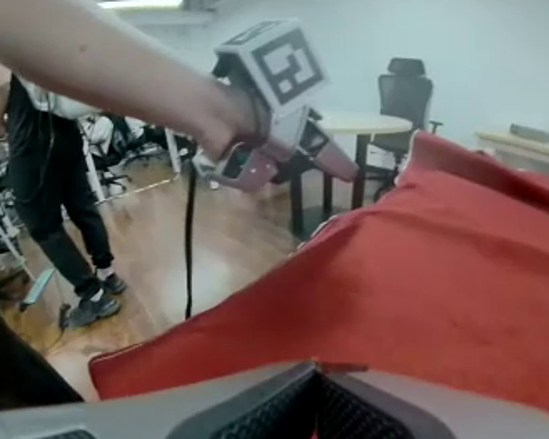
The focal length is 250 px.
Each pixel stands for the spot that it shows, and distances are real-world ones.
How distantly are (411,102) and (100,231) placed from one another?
102.24 inches

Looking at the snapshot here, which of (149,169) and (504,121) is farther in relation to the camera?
(149,169)

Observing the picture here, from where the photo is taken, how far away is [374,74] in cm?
232.8

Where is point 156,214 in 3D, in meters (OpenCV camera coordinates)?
(-1.120, -0.055, 2.329)

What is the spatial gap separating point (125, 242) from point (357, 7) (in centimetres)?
312.8

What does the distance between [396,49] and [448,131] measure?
3.154 ft

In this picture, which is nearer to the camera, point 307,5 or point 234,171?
point 234,171

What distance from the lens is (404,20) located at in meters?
1.851

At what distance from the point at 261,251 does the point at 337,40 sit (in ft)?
8.214

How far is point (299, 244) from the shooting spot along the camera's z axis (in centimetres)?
165.3

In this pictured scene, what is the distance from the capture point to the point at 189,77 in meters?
0.193

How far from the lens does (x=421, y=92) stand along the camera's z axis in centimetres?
196.8

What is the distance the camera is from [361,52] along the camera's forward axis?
7.662 ft

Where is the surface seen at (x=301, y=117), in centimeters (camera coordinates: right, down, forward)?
(2.2, -9.2, 21.9)

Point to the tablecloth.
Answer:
[534,301]

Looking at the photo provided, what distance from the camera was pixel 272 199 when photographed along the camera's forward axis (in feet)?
7.682

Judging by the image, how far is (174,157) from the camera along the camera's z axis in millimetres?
3390

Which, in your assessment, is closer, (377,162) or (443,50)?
(443,50)
